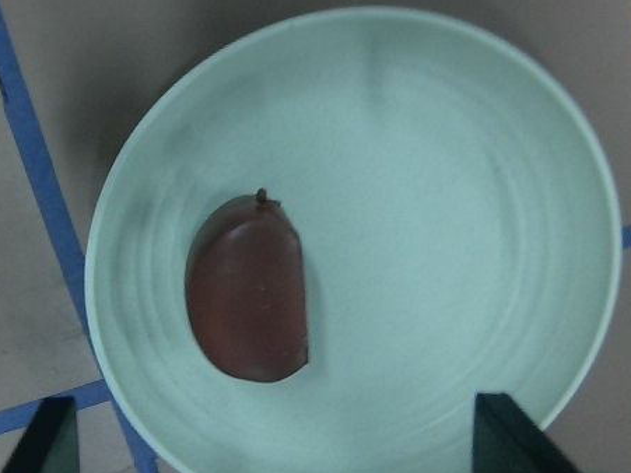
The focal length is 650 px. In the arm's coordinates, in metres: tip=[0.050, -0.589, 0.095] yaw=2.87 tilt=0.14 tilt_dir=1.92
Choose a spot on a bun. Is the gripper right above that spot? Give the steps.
Bun: pixel (252, 291)
Going straight down, the gripper lands at: (244, 315)
Offset right in the image ≈ 0.003 m
Offset up in the image ≈ 0.008 m
Image right, in the arm's axes = (cos(yaw), sin(yaw)) = (cos(2.87), sin(2.87)) = (-0.963, 0.268)
Image up, in the arm's axes = (-sin(yaw), cos(yaw)) = (-0.268, -0.963)
Move = offset right × image right + offset up × image up = 0.003 × (-0.963, 0.268) + 0.008 × (-0.268, -0.963) = (-0.005, -0.007) m
New position = tip + move = (0.050, -0.589) + (-0.005, -0.007) = (0.045, -0.596) m
Length of the move = √((-0.005)² + (-0.007)²) = 0.009 m
Lined up (within 0.02 m)? 0.009 < 0.02, so yes
